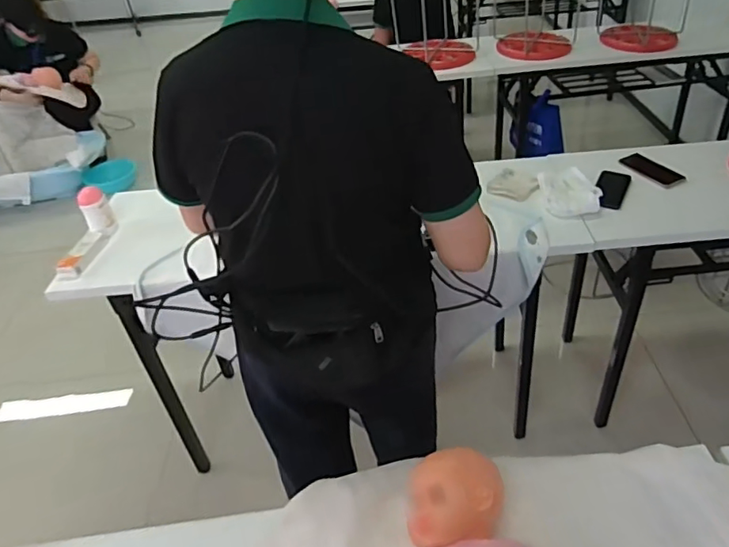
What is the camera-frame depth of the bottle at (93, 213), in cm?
130.9
